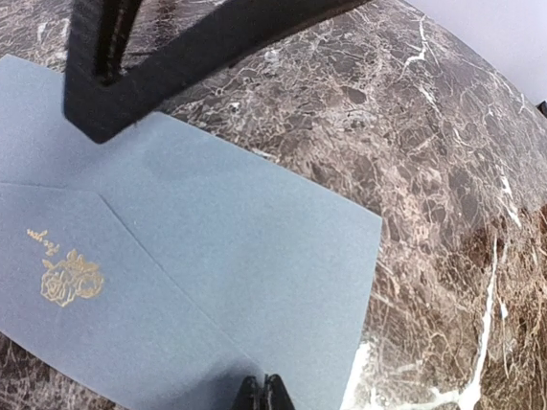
Question: If the end effector should aim straight at the envelope, what in-plane move is needed (centimetres)? Tell me briefly.
Answer: You'd go 3.3cm left and 2.7cm up.

Question: How far does the hand need to go straight ahead to be even with the envelope (centimetres)? Tell me briefly.
Answer: 2.9cm or so.

